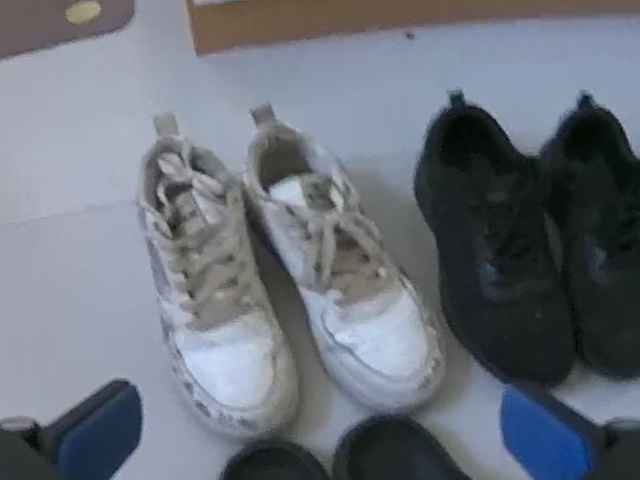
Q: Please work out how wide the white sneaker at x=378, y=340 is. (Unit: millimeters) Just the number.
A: 78
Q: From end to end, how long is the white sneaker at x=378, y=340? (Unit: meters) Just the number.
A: 0.273
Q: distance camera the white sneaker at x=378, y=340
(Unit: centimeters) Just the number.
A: 49.1
